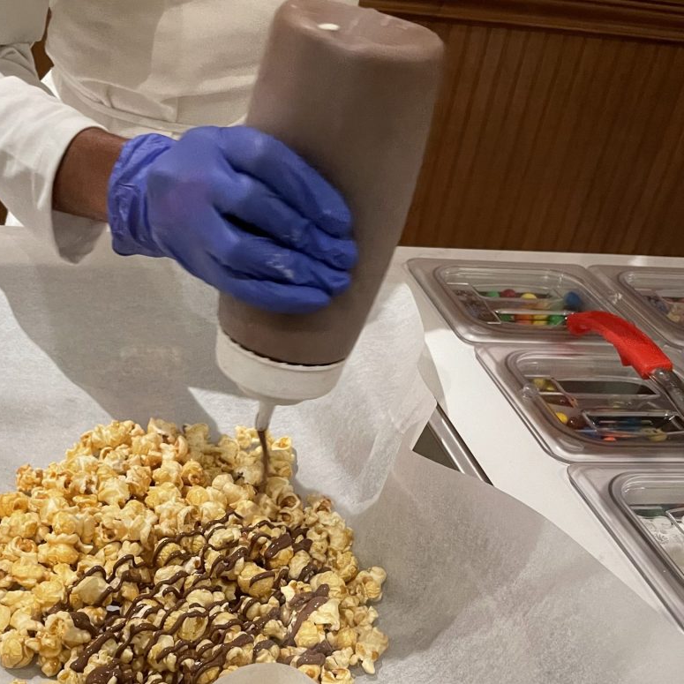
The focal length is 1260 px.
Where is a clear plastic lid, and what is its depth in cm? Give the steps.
Location: (507, 297)
Opposite edges: (421, 285), (612, 310)
Apparent span = √((612 − 421)² + (310 − 285)²) = 193 px
Actual span ≈ 17.4 cm
Depth = focal length × actual span ÷ apparent span = 1260 × 17.4 ÷ 193 = 113.6 cm
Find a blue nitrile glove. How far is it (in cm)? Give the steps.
Location: (234, 215)
Opposite edges: (115, 166), (353, 264)
Apparent span = √((353 − 115)² + (264 − 166)²) = 257 px
Actual span ≈ 15.4 cm
Depth = focal length × actual span ÷ apparent span = 1260 × 15.4 ÷ 257 = 75.5 cm
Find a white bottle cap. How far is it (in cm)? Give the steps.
Location: (274, 374)
Opposite edges: (217, 359), (332, 388)
Apparent span = √((332 − 217)² + (388 − 359)²) = 119 px
Actual span ≈ 7.4 cm
Depth = focal length × actual span ÷ apparent span = 1260 × 7.4 ÷ 119 = 78.4 cm
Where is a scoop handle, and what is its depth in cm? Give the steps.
Location: (622, 341)
Opposite edges: (572, 313), (671, 370)
Apparent span = √((671 − 572)² + (370 − 313)²) = 114 px
Actual span ≈ 9.2 cm
Depth = focal length × actual span ÷ apparent span = 1260 × 9.2 ÷ 114 = 101.7 cm
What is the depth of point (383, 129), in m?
0.713
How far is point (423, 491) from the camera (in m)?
0.909
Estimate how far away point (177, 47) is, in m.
1.050
